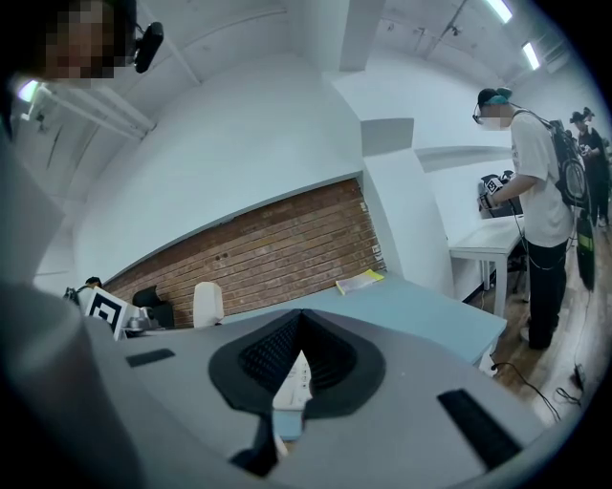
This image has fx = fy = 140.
### Measure the straight-line distance from the surface at 363,147 to the surface at 181,303. Reply in plain English.
roughly 1.811 m

### How far into the scene is the surface at 363,147, counting from the camera? Reply in plain English.
Roughly 0.724 m from the viewpoint.

### How far back from the lens is the surface at 273,241? Reply in plain English.
It's about 0.963 m away.

### Figure out whether the surface at 181,303 or the surface at 173,234 is nearer the camera. Reply in plain English.
The surface at 173,234 is nearer.

### From where this photo was taken, how far away is the surface at 211,132? Reply in plain English.
The surface at 211,132 sits about 0.851 m away.

### What's the camera's distance to the surface at 178,237? Reply in plain English.
It's 0.844 m away.

### Please report the distance between the lens and the surface at 340,224. Reply in plain English.
Roughly 0.955 m.

